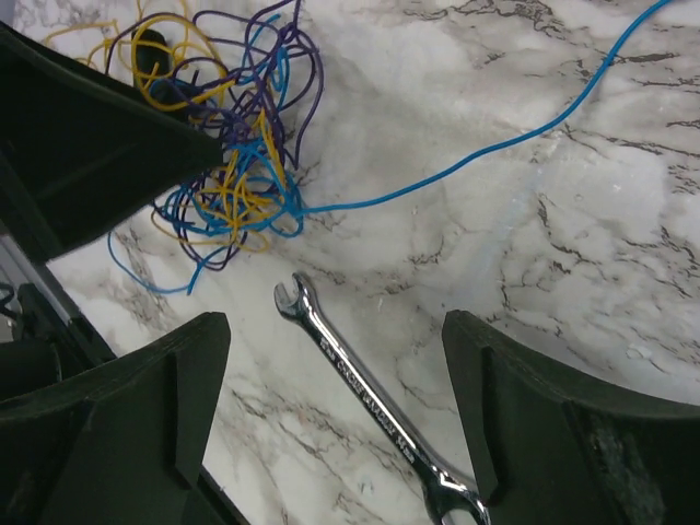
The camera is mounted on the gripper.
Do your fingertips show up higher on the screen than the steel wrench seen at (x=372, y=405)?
yes
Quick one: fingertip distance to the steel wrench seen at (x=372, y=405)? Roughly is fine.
3 inches
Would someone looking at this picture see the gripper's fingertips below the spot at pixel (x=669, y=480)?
no
